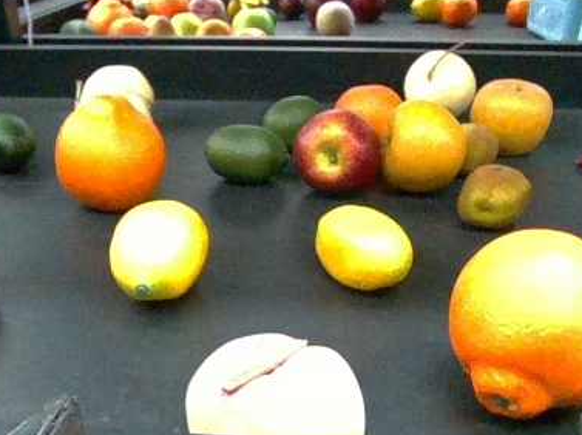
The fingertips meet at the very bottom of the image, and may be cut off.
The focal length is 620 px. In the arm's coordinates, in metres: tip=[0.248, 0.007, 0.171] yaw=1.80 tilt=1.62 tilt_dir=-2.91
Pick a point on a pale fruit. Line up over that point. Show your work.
Pale fruit: at (277, 387)
Going straight down, the gripper lands: below the picture
Gap right in the picture ~ -0.013 m
Gap up in the picture ~ 0.161 m
Picture right, in the arm's axes = (cos(yaw), sin(yaw)) = (cos(1.80), sin(1.80)) = (-0.227, 0.974)
Picture up, in the arm's axes = (-sin(yaw), cos(yaw)) = (-0.974, -0.227)
Move = gap right * picture right + gap up * picture up = -0.013 * (-0.227, 0.974) + 0.161 * (-0.974, -0.227) = (-0.154, -0.049) m
Target = tip + move = (0.248, 0.007) + (-0.154, -0.049) = (0.094, -0.042) m
Length of the move = sqrt((-0.154)**2 + (-0.049)**2) = 0.162 m
Lined up before moving (within 0.02 m)? 0.162 >= 0.02, so no
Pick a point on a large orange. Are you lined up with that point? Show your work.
Large orange: at (544, 318)
Going straight down, the gripper lands: below the picture
Gap right in the picture ~ 0.112 m
Gap up in the picture ~ 0.167 m
Picture right, in the arm's axes = (cos(yaw), sin(yaw)) = (cos(1.80), sin(1.80)) = (-0.227, 0.974)
Picture up, in the arm's axes = (-sin(yaw), cos(yaw)) = (-0.974, -0.227)
Move = gap right * picture right + gap up * picture up = 0.112 * (-0.227, 0.974) + 0.167 * (-0.974, -0.227) = (-0.188, 0.071) m
Target = tip + move = (0.248, 0.007) + (-0.188, 0.071) = (0.060, 0.078) m
Length of the move = sqrt((-0.188)**2 + 0.071**2) = 0.201 m
Lined up (within 0.02 m)? 0.201 >= 0.02, so no
